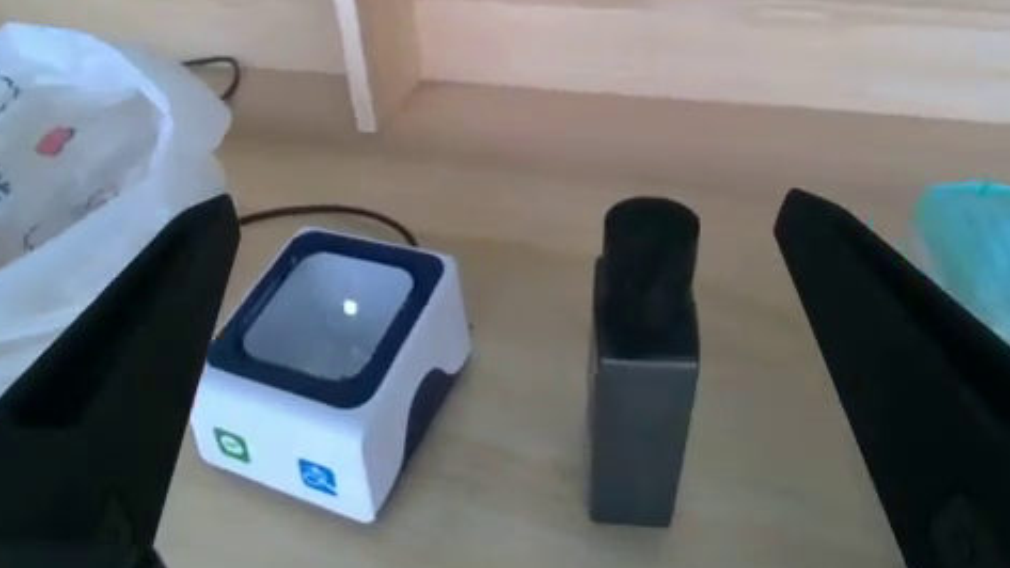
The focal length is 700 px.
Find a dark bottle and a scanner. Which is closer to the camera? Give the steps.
Dark bottle: pixel (643, 421), depth ≈ 22.3 cm
Scanner: pixel (340, 370), depth ≈ 26.5 cm
Compare the depths: 22.3 < 26.5
Closer: dark bottle
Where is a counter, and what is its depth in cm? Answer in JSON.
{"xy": [496, 556], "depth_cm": 26.2}
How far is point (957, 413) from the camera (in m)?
0.080
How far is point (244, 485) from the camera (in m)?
0.298
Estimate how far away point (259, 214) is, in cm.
47.0
